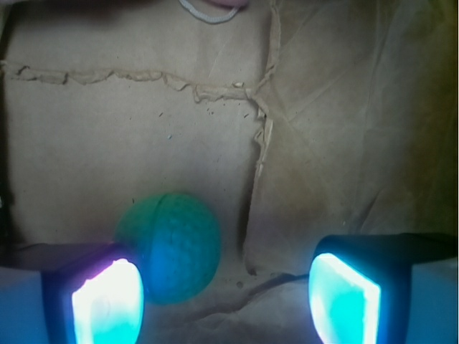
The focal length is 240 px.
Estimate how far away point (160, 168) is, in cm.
10.3
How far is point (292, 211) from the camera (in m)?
0.11
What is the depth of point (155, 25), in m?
0.09
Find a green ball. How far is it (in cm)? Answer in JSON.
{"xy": [171, 231], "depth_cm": 7.5}
